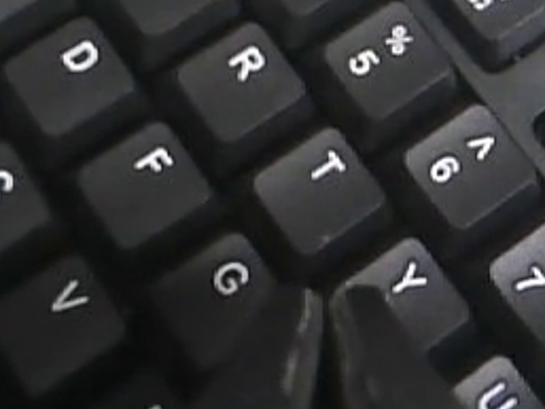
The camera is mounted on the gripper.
[request] the camera and the keyboard seen at (79, 64) more than 60 mm apart?
[reply] yes
[request] From the camera, how far is the point at (529, 134)?
[reply] ~145 mm
[request] Need depth of the point at (416, 242) from the camera.
[reply] ~138 mm
[request] Range to the point at (255, 306)?
[reply] ~136 mm
[request] The point at (416, 242) is how far from the keyboard seen at (79, 64)?
[reply] ~52 mm
[request] Depth estimate for the point at (312, 7), please.
[reply] ~146 mm
[request] please estimate depth for the point at (208, 270)
[reply] ~137 mm
[request] Quick one: depth of the point at (346, 87)?
[reply] ~143 mm
